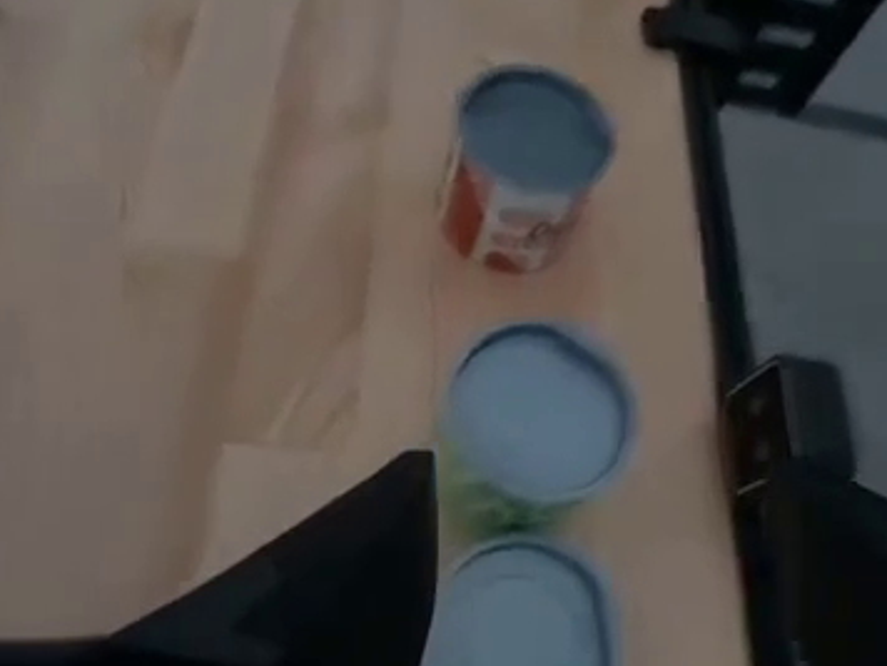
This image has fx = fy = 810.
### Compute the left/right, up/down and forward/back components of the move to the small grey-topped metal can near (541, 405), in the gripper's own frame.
11 millimeters left, 50 millimeters down, 149 millimeters forward.

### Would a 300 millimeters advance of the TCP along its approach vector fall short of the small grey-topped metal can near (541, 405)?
No.

